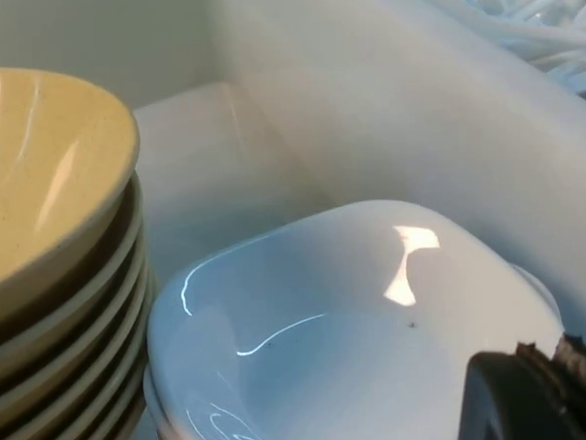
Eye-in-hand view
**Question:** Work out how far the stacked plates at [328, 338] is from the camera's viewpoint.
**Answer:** 317 mm

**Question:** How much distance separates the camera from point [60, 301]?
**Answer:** 259 mm

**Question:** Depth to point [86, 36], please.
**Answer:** 604 mm

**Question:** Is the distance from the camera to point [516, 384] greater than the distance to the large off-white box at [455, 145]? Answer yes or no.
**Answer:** No

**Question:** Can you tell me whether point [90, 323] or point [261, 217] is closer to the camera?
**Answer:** Point [90, 323]

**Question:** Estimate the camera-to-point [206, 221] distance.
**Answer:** 530 mm

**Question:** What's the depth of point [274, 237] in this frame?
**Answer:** 333 mm

